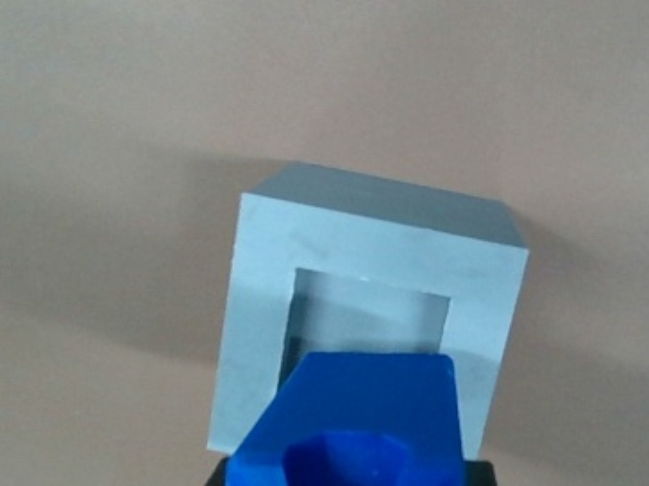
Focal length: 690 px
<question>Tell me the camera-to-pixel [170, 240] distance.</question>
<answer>30.0 centimeters.</answer>
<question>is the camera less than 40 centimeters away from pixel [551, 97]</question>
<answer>Yes.</answer>
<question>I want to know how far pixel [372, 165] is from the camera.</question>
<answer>28.1 centimeters.</answer>
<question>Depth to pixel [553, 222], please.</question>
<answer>27.6 centimeters.</answer>
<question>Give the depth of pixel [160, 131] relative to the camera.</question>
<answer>29.1 centimeters.</answer>
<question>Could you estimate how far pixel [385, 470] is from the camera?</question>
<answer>14.6 centimeters.</answer>
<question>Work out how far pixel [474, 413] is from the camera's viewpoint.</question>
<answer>21.8 centimeters.</answer>
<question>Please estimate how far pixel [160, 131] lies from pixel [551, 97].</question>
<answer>15.9 centimeters.</answer>
